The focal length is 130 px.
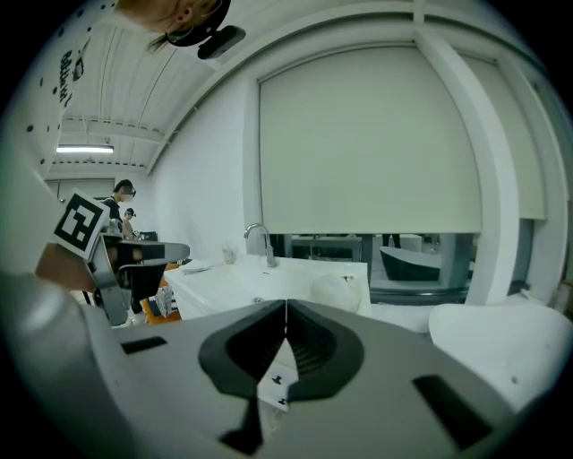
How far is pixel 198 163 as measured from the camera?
118.6 centimetres

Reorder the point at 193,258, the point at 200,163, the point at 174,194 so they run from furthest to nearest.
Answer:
the point at 174,194, the point at 193,258, the point at 200,163

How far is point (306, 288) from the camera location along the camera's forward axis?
55.2 cm

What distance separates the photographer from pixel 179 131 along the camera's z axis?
1.504m

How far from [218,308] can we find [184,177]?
5.640ft

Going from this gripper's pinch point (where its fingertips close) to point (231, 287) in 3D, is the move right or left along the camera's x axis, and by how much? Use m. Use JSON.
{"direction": "left", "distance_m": 0.315}

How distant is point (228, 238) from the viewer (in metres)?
1.018

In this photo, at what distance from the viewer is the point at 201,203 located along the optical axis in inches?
46.29

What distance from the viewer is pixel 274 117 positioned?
93.2cm

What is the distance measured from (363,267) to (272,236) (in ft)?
2.626

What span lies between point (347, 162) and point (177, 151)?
2278mm

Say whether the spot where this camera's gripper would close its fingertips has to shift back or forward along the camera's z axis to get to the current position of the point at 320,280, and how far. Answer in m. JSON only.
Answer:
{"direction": "forward", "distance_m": 0.340}

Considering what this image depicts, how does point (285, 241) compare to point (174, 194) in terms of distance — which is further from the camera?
point (174, 194)

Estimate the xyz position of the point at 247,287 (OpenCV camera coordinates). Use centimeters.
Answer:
(-23.2, 32.3, 71.4)

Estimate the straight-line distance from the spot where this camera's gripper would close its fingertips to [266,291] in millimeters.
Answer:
622

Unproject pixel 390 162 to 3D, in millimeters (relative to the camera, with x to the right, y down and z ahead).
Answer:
(589, -390, 619)

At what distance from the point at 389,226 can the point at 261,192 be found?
0.922m

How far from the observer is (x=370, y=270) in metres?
0.780

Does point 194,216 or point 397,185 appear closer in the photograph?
point 397,185

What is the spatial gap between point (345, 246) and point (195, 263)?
1329mm

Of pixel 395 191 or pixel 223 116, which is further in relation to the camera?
pixel 223 116

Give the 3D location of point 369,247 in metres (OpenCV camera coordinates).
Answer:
(0.508, 0.110, 0.770)

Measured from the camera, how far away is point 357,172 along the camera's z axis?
2.348ft

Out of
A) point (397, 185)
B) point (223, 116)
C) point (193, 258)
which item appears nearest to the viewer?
point (397, 185)

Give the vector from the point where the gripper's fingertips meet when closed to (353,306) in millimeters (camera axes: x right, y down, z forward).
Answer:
(190, 161, 224)

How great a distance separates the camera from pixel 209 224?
3.696 feet

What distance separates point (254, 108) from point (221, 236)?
1.188 metres
